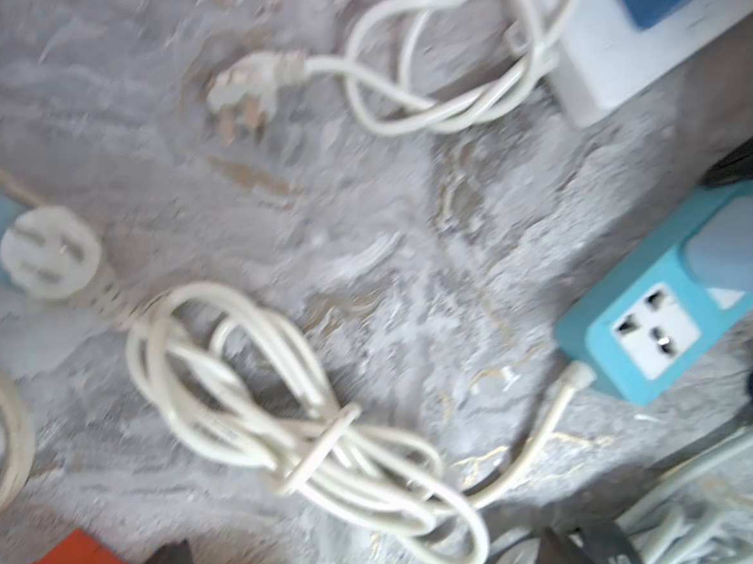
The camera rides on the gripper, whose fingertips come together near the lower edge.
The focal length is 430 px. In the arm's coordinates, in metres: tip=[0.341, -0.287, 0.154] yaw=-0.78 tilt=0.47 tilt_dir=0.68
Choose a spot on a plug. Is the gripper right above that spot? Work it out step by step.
Plug: at (51, 255)
Spot straight below the gripper: (352, 423)
Offset right in the image ≈ -0.120 m
Offset up in the image ≈ 0.070 m
Image right, in the arm's axes = (cos(yaw), sin(yaw)) = (cos(-0.78), sin(-0.78)) = (0.711, -0.703)
Image up, in the arm's axes = (-sin(yaw), cos(yaw)) = (0.703, 0.711)
Move = offset right × image right + offset up × image up = -0.120 × (0.711, -0.703) + 0.070 × (0.703, 0.711) = (-0.036, 0.134) m
Goal = tip + move = (0.341, -0.287) + (-0.036, 0.134) = (0.305, -0.153) m
Distance to move = √((-0.036)² + 0.134²) = 0.139 m
Lined up (within 0.02 m)? 0.139 ≥ 0.02, so no
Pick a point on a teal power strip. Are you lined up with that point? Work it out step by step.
Teal power strip: at (643, 325)
Spot straight below the gripper: (352, 423)
Offset right in the image ≈ 0.142 m
Offset up in the image ≈ 0.042 m
Image right, in the arm's axes = (cos(yaw), sin(yaw)) = (cos(-0.78), sin(-0.78)) = (0.711, -0.703)
Image up, in the arm's axes = (-sin(yaw), cos(yaw)) = (0.703, 0.711)
Move = offset right × image right + offset up × image up = 0.142 × (0.711, -0.703) + 0.042 × (0.703, 0.711) = (0.130, -0.070) m
Goal = tip + move = (0.341, -0.287) + (0.130, -0.070) = (0.471, -0.357) m
Distance to move = √(0.130² + (-0.070)²) = 0.148 m
Lined up (within 0.02 m)? 0.148 ≥ 0.02, so no
